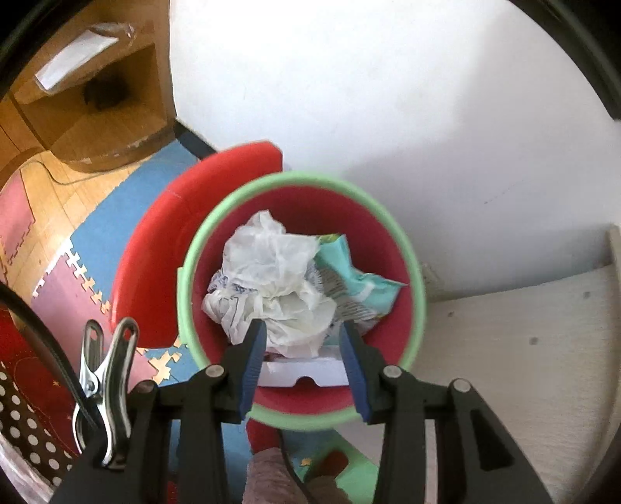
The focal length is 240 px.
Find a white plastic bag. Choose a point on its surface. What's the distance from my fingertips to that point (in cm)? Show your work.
Where the fingertips would meet: at (300, 327), depth: about 13.1 cm
White plastic bag: at (262, 280), depth: about 22.1 cm
Ahead = object depth - fingertip depth = 22.1 - 13.1 = 9.0 cm
Right of the fingertips: about -3.6 cm
Down from the fingertips: about -2.0 cm
Total distance = sqrt(ahead^2 + right^2 + down^2) = sqrt(9.0^2 + (-3.6)^2 + (-2.0)^2) = 9.9 cm
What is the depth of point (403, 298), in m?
0.25
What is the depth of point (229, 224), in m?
0.24
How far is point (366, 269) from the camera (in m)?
0.31
